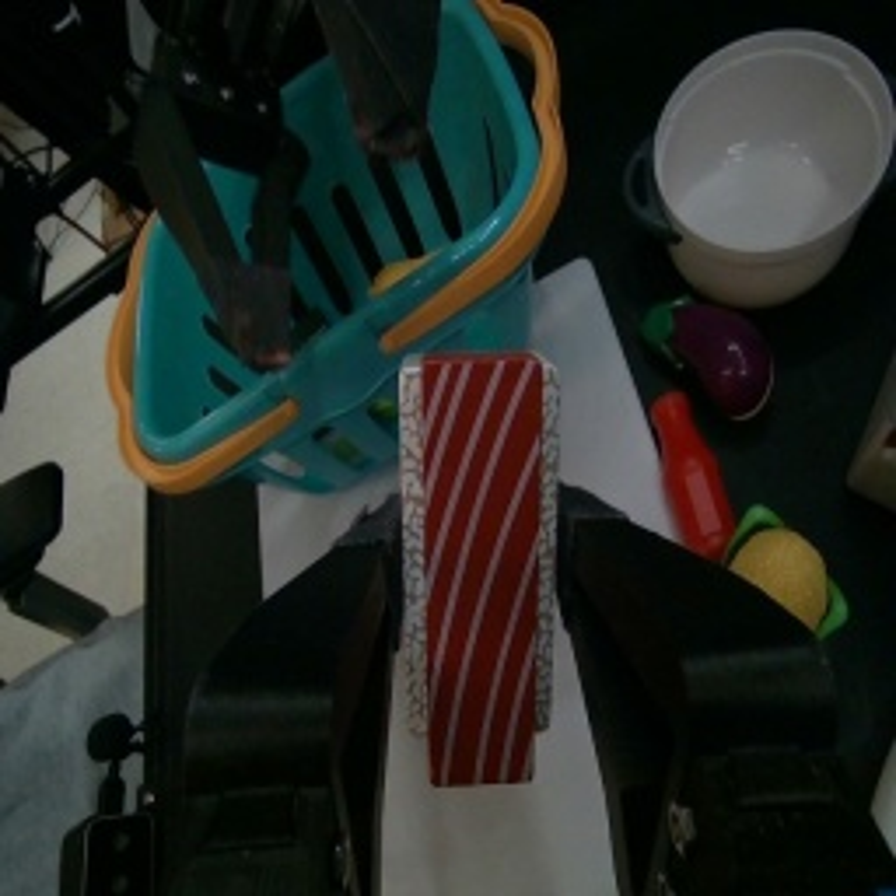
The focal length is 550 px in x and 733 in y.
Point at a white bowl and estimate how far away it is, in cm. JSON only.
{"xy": [771, 159], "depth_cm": 35.2}
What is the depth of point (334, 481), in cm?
37.5
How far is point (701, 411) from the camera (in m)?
0.326
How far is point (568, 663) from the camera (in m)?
0.311
